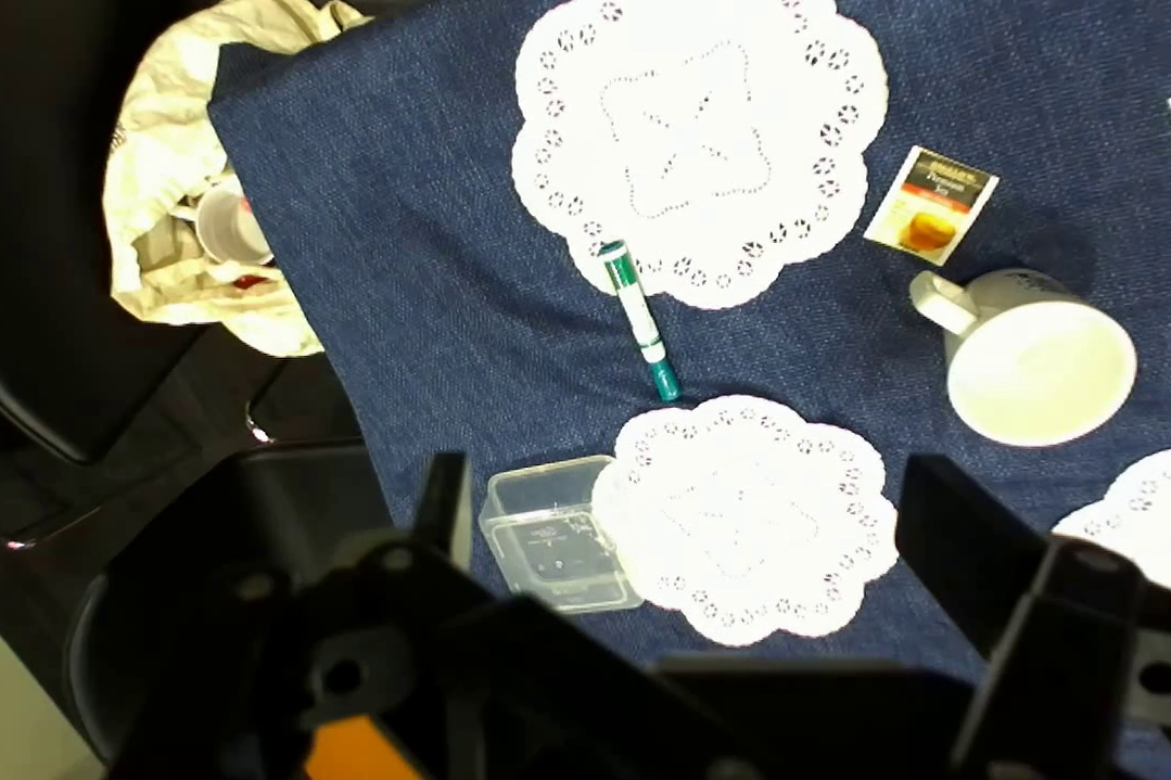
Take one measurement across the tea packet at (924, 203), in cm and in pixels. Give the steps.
Actual size ≈ 5.8 cm
Edges: (891, 186), (968, 227)
Size in the image = √((968 - 891)² + (227 - 186)²) = 87 px
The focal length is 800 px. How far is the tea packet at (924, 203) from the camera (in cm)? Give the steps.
Depth = focal length × actual size / size in the image = 800 × 5.8 / 87 = 53.3 cm
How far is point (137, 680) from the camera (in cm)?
94.9
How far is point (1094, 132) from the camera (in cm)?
48.1
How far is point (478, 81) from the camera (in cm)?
55.9
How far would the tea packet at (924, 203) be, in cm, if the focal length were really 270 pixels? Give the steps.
Depth = focal length × actual size / size in the image = 270 × 5.8 / 87 = 18.0 cm
